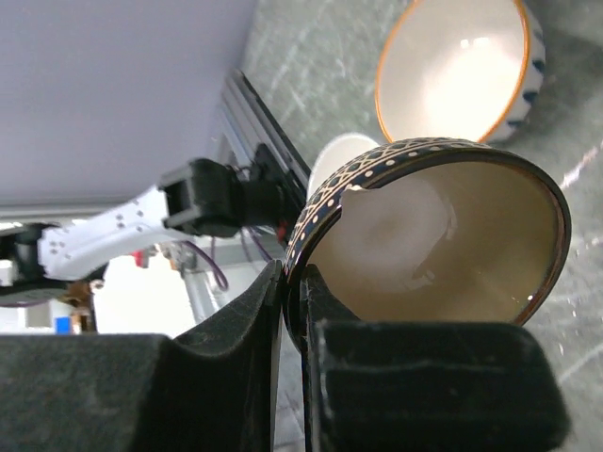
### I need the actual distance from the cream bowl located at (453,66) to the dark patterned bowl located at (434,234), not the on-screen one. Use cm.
about 16.1 centimeters

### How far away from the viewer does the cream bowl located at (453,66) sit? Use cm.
about 27.0 centimeters

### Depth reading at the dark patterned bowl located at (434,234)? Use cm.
about 17.4 centimeters

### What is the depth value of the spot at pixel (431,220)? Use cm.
about 17.1 centimeters

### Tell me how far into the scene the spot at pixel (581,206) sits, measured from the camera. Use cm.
about 21.7 centimeters

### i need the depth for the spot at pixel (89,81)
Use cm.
about 56.5 centimeters

